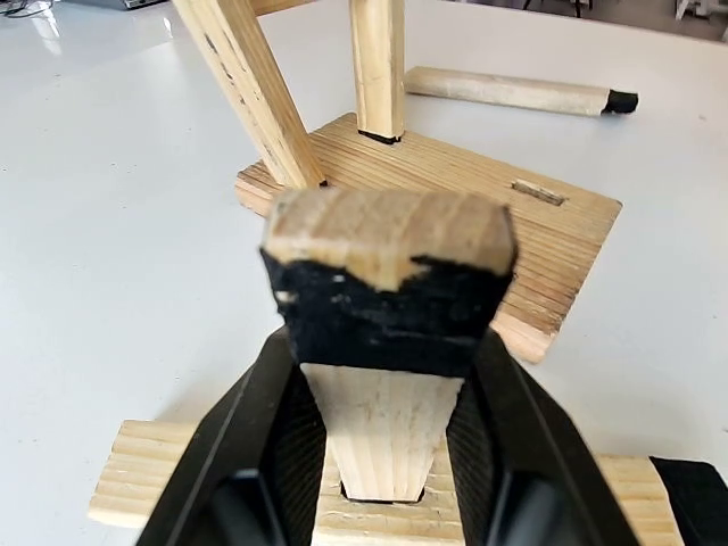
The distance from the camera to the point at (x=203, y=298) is 18.6 centimeters.
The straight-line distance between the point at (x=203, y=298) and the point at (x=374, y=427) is 14.8 centimeters.
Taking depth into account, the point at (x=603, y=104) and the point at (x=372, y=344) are 39.1 centimeters apart.
